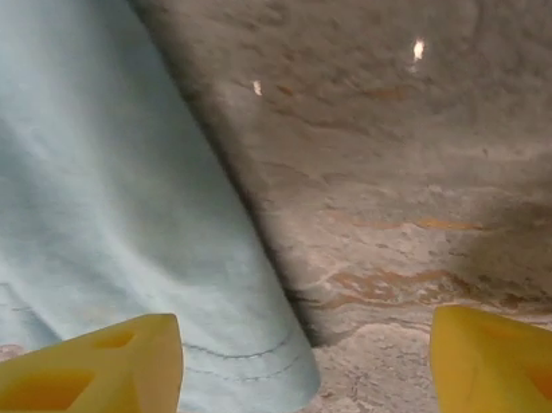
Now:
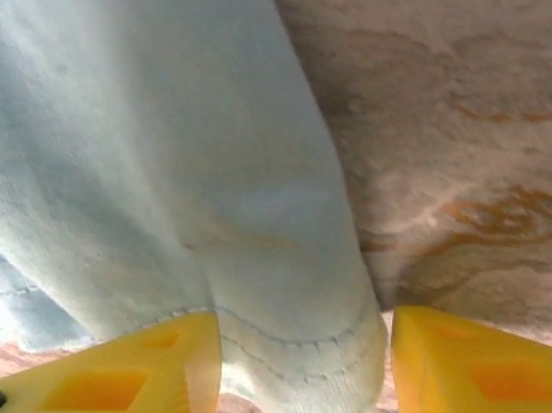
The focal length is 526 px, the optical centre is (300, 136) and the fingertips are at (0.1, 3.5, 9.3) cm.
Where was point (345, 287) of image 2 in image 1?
[270, 320]
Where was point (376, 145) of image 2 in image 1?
[283, 231]
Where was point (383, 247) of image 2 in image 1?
[296, 299]
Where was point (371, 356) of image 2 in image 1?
[295, 368]
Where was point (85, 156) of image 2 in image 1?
[77, 229]
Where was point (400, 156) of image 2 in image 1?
[300, 240]
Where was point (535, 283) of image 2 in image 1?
[404, 335]
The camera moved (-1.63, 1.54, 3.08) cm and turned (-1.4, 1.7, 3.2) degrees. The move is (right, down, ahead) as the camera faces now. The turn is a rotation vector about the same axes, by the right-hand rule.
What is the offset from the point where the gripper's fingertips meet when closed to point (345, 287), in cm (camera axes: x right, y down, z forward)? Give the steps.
In image 1: (270, 320)
Lens distortion: small
Corrected for the turn = (270, 320) rotated by (1.4, -1.7, -3.2) degrees = (265, 308)
Disparity in x = 265 - 345 = -80 px
Pixels from centre = 265 - 300 = -35 px
Depth = (focal length * move right - pixels from centre * move ahead) / disparity = (526 * (-1.63) - (-35) * 3.08) / (-80) = (-857.38 - (-107.8)) / (-80) = -749.58 / (-80) = 9.4 cm
Right of the camera = (x - centre x) * depth / focal length = (345 - 300) * 9.4 / 526 = 0.8 cm
Down from the camera = (y - centre y) * depth / focal length = (287 - 136) * 9.4 / 526 = 2.7 cm
Offset = (right, down, depth) - fingertips = (0.8, 2.7, 9.4) - (0.1, 3.5, 9.3) = (0.7, -0.8, 0.1) cm
Between the fingers? yes
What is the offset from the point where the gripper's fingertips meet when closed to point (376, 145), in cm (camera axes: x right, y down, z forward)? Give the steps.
In image 1: (283, 231)
Lens distortion: small
Corrected for the turn = (283, 231) rotated by (1.4, -1.7, -3.2) degrees = (272, 219)
Disparity in x = 272 - 376 = -104 px
Pixels from centre = 272 - 300 = -28 px
Depth = (focal length * move right - pixels from centre * move ahead) / disparity = (526 * (-1.63) - (-28) * 3.08) / (-104) = (-857.38 - (-86.24)) / (-104) = -771.14 / (-104) = 7.4 cm
Right of the camera = (x - centre x) * depth / focal length = (376 - 300) * 7.4 / 526 = 1.1 cm
Down from the camera = (y - centre y) * depth / focal length = (145 - 136) * 7.4 / 526 = 0.1 cm
Offset = (right, down, depth) - fingertips = (1.1, 0.1, 7.4) - (0.1, 3.5, 9.3) = (1.0, -3.4, -1.9) cm
Between the fingers? no
